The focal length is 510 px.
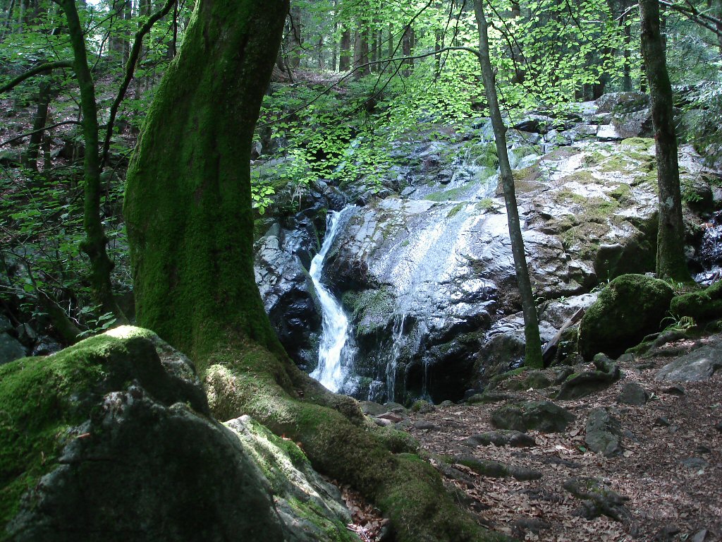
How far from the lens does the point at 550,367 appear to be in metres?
8.67

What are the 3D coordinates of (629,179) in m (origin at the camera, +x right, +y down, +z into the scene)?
(7.01, -2.39, 13.25)

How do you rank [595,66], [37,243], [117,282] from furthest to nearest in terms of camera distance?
[595,66]
[117,282]
[37,243]

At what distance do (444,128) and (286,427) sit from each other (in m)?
19.2

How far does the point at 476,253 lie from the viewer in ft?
40.1

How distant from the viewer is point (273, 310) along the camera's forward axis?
42.9 ft

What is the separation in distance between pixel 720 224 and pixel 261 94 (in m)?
12.1

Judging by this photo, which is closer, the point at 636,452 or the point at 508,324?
the point at 636,452

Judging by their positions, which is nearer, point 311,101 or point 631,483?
point 631,483

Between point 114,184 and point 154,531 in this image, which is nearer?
point 154,531

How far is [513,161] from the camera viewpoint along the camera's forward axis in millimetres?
16672

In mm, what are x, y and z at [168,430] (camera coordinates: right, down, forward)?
(-606, 502, 1594)

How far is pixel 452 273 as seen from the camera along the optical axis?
12.1m

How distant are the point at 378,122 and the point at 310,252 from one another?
6.02m

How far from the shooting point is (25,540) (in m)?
1.35

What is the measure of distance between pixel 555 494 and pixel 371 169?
806 centimetres

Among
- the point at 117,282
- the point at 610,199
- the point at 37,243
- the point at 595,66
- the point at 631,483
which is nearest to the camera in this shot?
the point at 631,483

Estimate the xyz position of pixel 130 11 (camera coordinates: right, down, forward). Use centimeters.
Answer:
(-829, -930, 1819)

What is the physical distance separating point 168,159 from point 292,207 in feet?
37.9

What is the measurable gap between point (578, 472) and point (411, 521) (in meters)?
2.36

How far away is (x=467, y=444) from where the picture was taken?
5285mm

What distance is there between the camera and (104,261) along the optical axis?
4980 mm

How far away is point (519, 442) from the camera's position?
5277mm
